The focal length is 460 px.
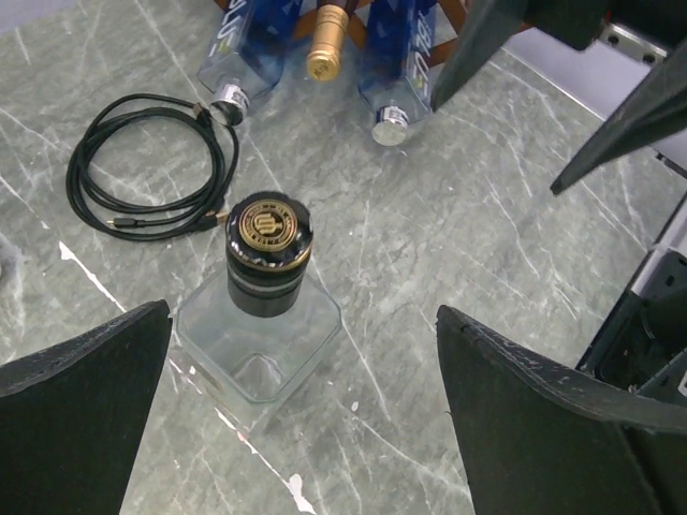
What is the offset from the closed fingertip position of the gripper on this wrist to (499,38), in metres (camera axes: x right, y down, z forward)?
(0.095, -0.134, 0.098)

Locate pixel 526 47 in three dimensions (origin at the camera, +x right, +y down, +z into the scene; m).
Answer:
(0.262, -0.301, 0.674)

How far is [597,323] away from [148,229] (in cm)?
46.2

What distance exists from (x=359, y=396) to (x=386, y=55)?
1.112 feet

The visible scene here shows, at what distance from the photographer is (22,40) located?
0.513 metres

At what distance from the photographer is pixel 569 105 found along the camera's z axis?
0.634 m

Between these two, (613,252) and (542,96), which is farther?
(542,96)

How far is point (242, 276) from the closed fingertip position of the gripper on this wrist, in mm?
23

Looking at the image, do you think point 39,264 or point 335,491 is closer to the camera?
point 335,491

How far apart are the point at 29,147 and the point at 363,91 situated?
34.5 cm

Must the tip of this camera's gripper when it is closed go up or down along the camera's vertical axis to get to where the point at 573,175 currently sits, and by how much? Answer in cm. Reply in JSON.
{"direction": "up", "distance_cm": 5.6}

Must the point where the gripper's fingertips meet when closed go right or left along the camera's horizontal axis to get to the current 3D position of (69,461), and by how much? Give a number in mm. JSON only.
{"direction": "left", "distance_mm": 41}

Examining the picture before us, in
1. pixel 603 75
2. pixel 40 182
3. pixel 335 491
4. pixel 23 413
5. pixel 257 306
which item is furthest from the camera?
pixel 603 75

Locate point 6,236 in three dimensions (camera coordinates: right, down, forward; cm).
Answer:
(-31.0, -1.9, 40.9)

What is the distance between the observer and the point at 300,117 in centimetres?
53.6

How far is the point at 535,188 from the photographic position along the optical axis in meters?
0.556

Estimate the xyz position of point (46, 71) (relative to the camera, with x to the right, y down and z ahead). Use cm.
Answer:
(-33.3, -20.9, 50.0)

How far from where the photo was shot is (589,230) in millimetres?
542

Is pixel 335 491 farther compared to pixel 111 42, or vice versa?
pixel 111 42

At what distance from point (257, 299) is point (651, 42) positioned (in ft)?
0.761

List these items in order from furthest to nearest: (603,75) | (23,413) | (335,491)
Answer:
1. (603,75)
2. (335,491)
3. (23,413)

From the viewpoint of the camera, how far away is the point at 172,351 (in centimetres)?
39.3

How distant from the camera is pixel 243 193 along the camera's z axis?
477 millimetres

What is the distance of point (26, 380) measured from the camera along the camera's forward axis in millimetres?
80

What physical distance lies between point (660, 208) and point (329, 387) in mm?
468

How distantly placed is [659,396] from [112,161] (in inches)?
23.13

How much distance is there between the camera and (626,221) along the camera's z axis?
21.99 inches
